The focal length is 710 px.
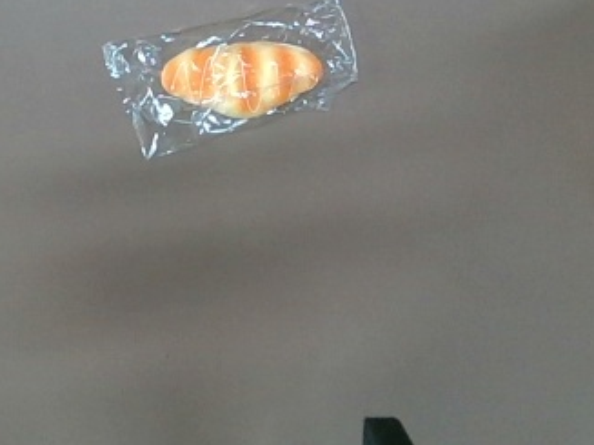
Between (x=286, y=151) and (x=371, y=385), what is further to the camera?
(x=371, y=385)

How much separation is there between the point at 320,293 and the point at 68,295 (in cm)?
23.4

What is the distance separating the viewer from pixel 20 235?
613 millimetres

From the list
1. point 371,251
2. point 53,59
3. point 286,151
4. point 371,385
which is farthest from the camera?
point 371,385

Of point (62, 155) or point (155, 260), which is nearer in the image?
point (62, 155)

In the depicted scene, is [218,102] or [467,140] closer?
[218,102]

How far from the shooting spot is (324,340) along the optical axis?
0.69m

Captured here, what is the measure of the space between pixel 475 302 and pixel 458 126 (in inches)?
6.72

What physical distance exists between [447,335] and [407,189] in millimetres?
151

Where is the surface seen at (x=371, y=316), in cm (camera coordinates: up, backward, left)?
(-8.7, -68.3, -6.7)

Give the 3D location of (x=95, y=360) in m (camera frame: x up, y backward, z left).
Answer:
(-0.131, -0.663, 0.192)

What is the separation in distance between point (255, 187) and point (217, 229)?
0.05m

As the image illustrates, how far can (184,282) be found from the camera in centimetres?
64.8

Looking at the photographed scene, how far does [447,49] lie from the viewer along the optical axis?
1.997ft

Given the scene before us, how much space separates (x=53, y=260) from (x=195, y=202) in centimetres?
14.1

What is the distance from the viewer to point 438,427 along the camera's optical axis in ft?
2.40

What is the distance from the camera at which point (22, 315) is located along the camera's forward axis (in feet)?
2.10

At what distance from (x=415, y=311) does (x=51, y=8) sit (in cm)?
42.6

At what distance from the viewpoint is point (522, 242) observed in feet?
2.22

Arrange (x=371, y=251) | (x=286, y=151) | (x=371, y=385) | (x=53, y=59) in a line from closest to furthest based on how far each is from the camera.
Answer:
(x=53, y=59), (x=286, y=151), (x=371, y=251), (x=371, y=385)

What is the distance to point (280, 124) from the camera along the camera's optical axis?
0.61 metres

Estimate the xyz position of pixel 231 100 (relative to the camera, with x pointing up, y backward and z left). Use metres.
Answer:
(0.103, -0.588, 0.055)

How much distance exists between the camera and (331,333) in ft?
2.24
